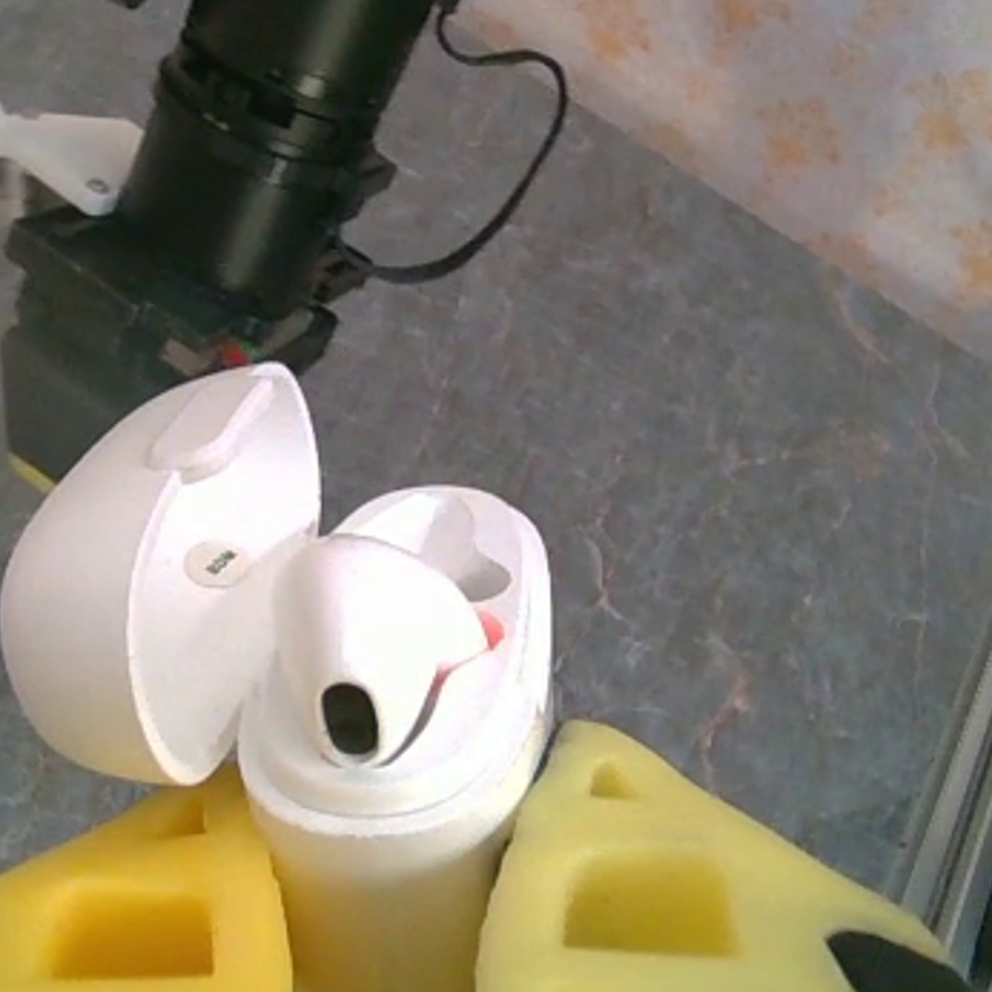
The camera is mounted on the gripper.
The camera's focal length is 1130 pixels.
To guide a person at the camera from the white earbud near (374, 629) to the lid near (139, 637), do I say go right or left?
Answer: left
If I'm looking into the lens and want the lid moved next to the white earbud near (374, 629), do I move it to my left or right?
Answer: left
